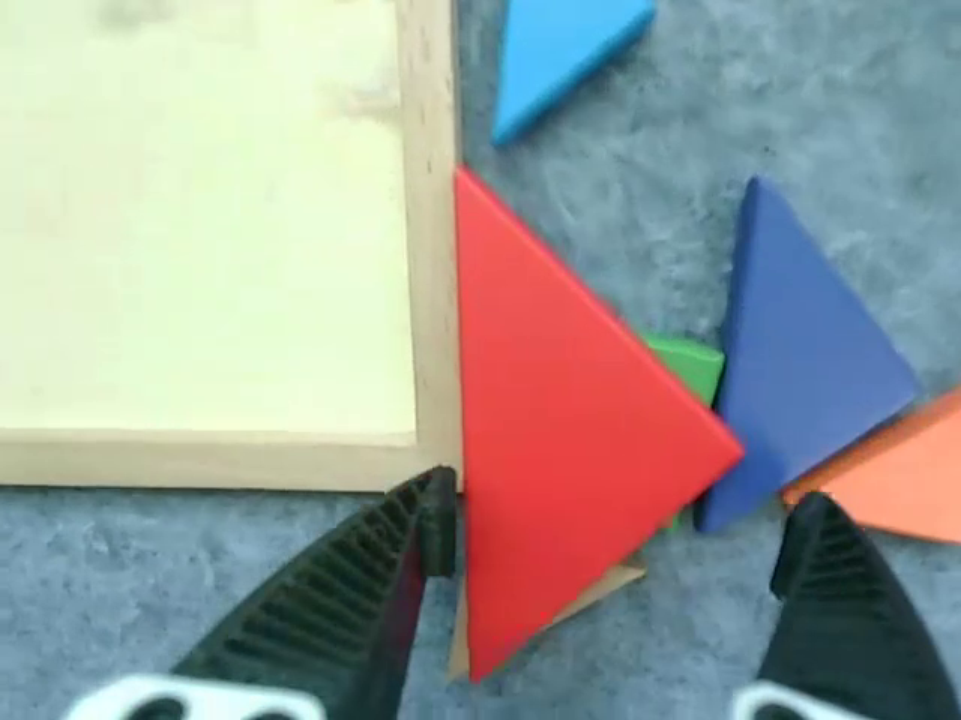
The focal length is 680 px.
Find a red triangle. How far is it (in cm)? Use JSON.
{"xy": [589, 443], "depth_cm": 12.3}
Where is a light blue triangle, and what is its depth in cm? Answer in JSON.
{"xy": [559, 41], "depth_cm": 11.6}
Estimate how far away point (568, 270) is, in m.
0.120
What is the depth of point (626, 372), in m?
0.119
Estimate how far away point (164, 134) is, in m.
0.134
